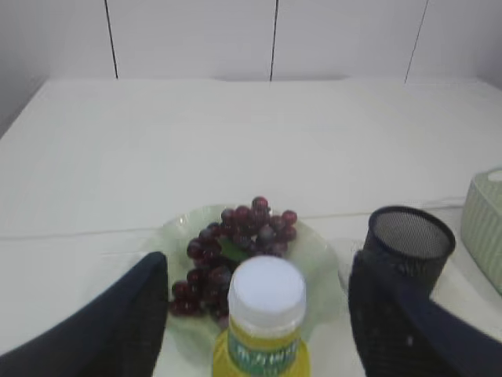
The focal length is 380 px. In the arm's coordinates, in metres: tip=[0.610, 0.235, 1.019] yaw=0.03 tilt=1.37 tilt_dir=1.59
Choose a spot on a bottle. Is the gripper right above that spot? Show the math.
Bottle: pixel (266, 318)
Spot straight below the gripper: below the picture
Offset right in the picture ≈ 0.010 m
Offset up in the picture ≈ 0.037 m
Picture right, in the arm's axes = (cos(yaw), sin(yaw)) = (cos(0.03), sin(0.03)) = (1.000, 0.030)
Picture up, in the arm's axes = (-sin(yaw), cos(yaw)) = (-0.030, 1.000)
Move = offset right × picture right + offset up × picture up = 0.010 × (1.000, 0.030) + 0.037 × (-0.030, 1.000) = (0.009, 0.037) m
Target = tip + move = (0.610, 0.235) + (0.009, 0.037) = (0.619, 0.272) m
Length of the move = √(0.009² + 0.037²) = 0.038 m
Lined up (within 0.02 m)? 0.038 ≥ 0.02, so no
